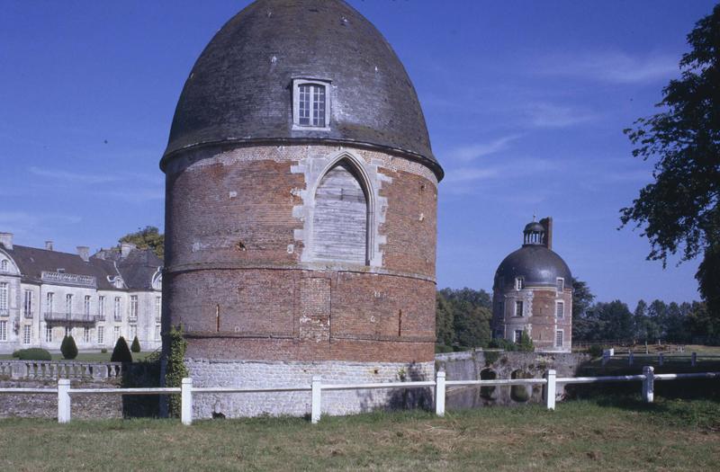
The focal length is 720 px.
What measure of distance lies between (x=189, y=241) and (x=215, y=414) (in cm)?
417

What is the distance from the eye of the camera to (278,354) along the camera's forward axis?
16469 millimetres

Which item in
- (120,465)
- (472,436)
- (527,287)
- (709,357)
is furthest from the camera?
(527,287)

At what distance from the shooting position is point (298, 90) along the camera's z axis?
55.8ft

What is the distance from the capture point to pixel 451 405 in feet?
108

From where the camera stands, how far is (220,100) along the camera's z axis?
17.4 m

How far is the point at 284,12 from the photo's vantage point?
18.2 m

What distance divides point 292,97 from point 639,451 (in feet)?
36.4

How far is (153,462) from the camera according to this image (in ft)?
27.7

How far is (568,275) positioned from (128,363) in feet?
133

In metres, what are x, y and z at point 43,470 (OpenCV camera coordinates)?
(-3.52, 2.61, 8.05)

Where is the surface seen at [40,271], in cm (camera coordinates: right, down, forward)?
(-2252, 248, 5103)

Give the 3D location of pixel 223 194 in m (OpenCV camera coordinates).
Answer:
(-3.22, -0.98, 17.08)

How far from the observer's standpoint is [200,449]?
9.09 m

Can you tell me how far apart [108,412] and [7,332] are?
1226 inches

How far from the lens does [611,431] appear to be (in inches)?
407

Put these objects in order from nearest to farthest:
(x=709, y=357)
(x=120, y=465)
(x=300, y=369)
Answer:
(x=120, y=465) → (x=300, y=369) → (x=709, y=357)

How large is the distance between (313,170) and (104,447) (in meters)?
8.89

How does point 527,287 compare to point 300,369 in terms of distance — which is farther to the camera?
point 527,287

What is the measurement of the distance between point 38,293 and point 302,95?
39856mm

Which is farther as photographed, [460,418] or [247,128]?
[247,128]

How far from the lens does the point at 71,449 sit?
908 centimetres

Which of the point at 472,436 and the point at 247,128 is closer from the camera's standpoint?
the point at 472,436
